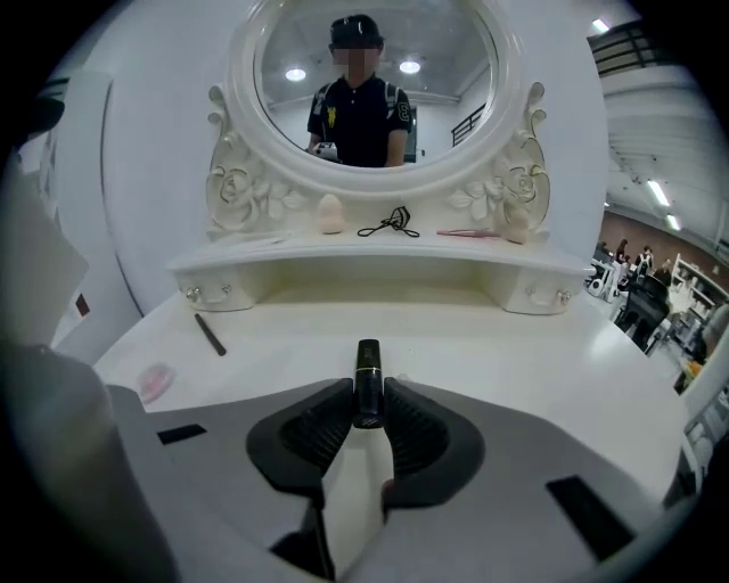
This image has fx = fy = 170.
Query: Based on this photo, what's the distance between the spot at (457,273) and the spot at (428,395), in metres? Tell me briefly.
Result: Around 0.261m.
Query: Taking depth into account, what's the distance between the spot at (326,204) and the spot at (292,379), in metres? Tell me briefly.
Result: roughly 0.227m
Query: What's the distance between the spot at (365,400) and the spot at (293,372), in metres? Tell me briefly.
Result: Best guess: 0.081m.
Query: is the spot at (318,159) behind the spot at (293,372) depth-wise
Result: Yes.
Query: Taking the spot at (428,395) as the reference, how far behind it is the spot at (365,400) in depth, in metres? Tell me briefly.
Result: Estimated 0.022m.
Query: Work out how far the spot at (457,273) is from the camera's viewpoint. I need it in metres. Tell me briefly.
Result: Looks like 0.290m.
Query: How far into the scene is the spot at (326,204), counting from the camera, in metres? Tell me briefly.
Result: Approximately 0.230m.
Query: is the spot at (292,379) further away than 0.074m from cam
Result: Yes.
